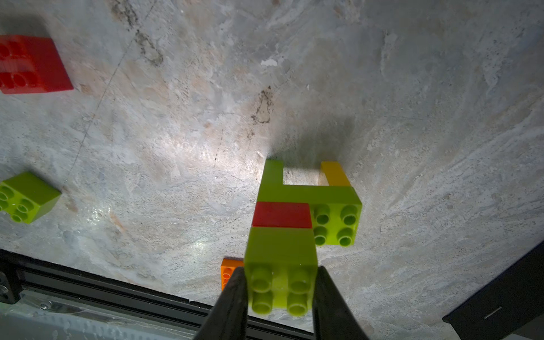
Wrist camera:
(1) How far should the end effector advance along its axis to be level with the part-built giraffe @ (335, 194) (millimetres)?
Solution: 38 millimetres
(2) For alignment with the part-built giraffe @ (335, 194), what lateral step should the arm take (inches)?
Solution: right by 1.4 inches
